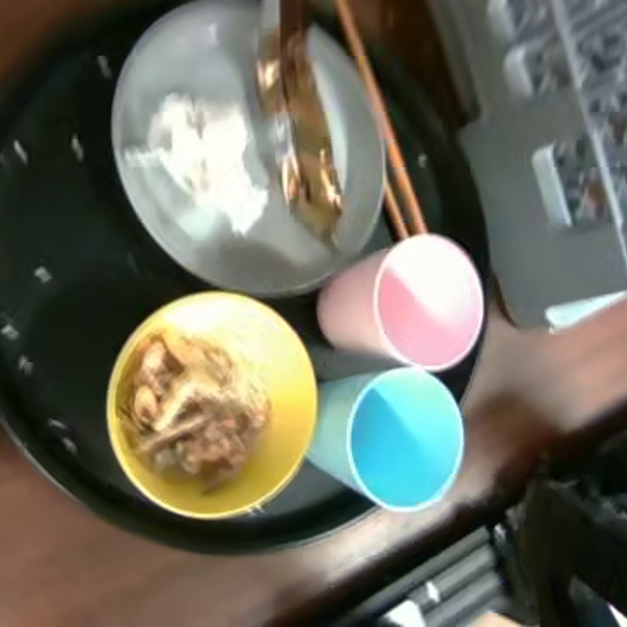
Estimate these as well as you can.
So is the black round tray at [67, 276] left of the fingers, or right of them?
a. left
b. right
a

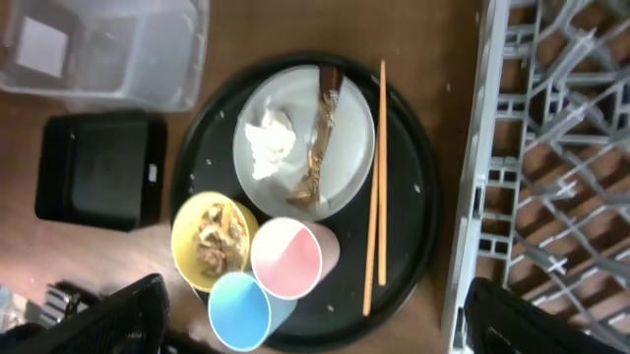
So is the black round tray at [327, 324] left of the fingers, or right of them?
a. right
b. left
a

